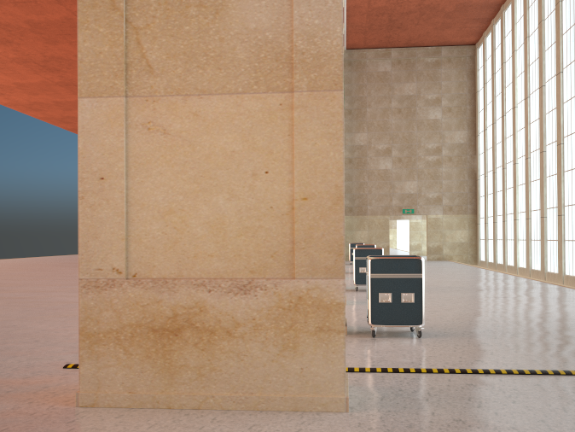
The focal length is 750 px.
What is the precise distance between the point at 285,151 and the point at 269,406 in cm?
283

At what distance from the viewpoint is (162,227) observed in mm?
8491

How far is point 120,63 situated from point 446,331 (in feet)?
30.8

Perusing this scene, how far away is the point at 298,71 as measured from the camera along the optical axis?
8395 millimetres

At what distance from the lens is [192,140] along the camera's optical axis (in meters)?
8.49

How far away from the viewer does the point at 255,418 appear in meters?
7.92

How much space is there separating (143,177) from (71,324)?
9.35 metres

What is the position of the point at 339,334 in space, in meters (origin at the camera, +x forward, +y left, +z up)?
(8.28, -0.57, -1.30)

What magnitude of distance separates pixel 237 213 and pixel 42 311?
13.1m

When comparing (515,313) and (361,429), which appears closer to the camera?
(361,429)

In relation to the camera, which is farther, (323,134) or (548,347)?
(548,347)

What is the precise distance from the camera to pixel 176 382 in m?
8.40

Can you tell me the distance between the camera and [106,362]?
8464mm

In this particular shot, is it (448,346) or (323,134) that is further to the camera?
(448,346)

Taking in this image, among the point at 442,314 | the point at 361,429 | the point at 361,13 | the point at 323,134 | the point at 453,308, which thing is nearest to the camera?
the point at 361,429

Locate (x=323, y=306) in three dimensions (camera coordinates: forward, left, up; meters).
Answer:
(8.30, -0.40, -0.99)

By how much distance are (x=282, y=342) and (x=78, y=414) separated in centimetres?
235

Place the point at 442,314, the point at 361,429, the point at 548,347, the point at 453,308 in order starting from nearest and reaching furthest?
the point at 361,429 → the point at 548,347 → the point at 442,314 → the point at 453,308

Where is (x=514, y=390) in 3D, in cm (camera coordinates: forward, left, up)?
(941, -280, -216)

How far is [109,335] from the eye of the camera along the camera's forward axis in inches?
333

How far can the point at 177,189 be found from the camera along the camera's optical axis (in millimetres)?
8489

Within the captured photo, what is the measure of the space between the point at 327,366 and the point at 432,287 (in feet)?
69.8

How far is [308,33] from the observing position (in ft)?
27.6
